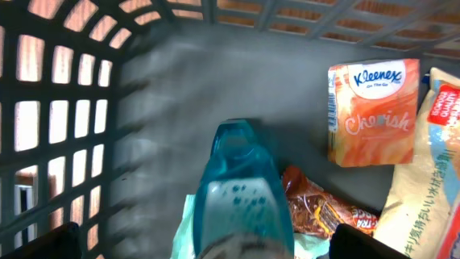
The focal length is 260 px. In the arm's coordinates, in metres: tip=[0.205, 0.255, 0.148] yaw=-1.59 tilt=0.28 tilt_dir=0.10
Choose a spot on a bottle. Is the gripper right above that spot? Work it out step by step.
Bottle: at (240, 200)
Where the gripper would land: (201, 238)
Error right in the image ≈ 0.013 m
Error up in the image ≈ 0.016 m
Image right, in the arm's axes = (cos(yaw), sin(yaw)) = (cos(-1.59), sin(-1.59)) = (-0.019, -1.000)
Image up, in the arm's axes = (-sin(yaw), cos(yaw)) = (1.000, -0.019)
Move = error right · image right + error up · image up = 0.013 · (-0.019, -1.000) + 0.016 · (1.000, -0.019) = (0.016, -0.013) m
Target = tip + move = (0.205, 0.255) + (0.016, -0.013) = (0.221, 0.242) m
Length of the move = √(0.016² + (-0.013)²) = 0.021 m
Lined up (within 0.02 m)? 0.021 ≥ 0.02, so no
